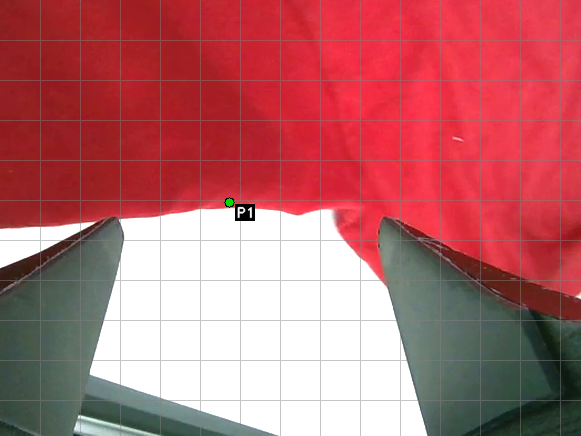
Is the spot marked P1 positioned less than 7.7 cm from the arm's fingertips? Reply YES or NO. YES.
